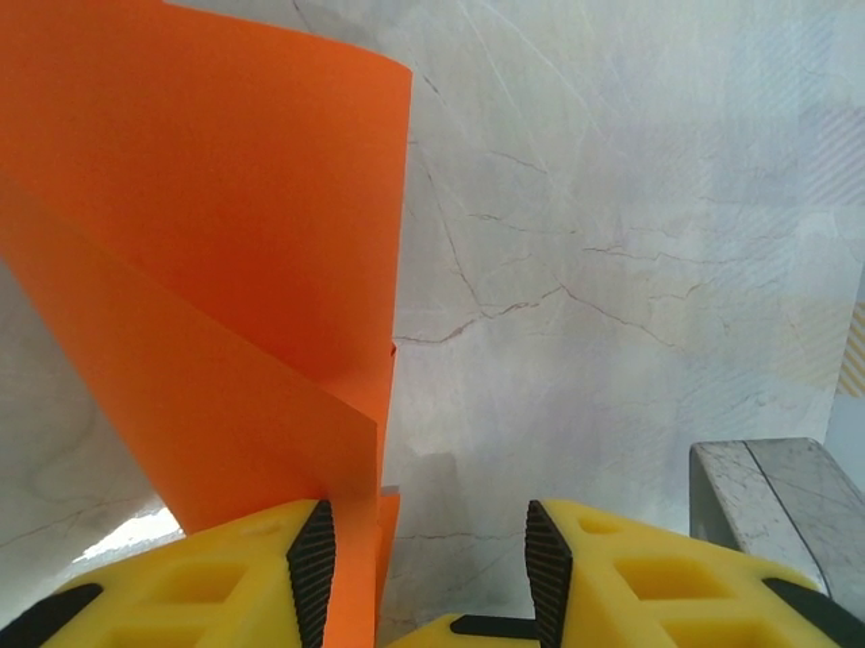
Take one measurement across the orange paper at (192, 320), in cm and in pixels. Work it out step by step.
Real size ≈ 6.8 cm
Endpoints: (41, 311), (391, 332)
Apparent size = √((391 − 41)² + (332 − 311)²) = 351 px
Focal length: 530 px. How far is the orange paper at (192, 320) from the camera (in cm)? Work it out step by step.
Distance = focal length × real size ÷ apparent size = 530 × 6.8 ÷ 351 = 10.3 cm
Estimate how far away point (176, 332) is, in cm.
9.4
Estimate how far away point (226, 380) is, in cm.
9.8
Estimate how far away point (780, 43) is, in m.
0.244
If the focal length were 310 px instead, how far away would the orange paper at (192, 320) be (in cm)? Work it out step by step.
Distance = focal length × real size ÷ apparent size = 310 × 6.8 ÷ 351 = 6.0 cm
